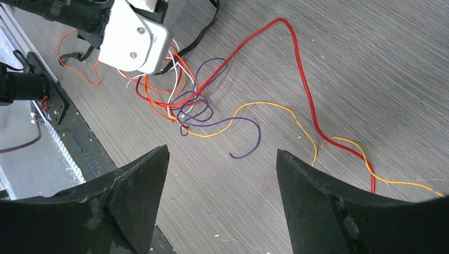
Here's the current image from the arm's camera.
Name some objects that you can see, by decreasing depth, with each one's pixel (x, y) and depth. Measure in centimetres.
- black strap: [78, 56]; 46.1 cm
- black strap: [194, 44]; 32.1 cm

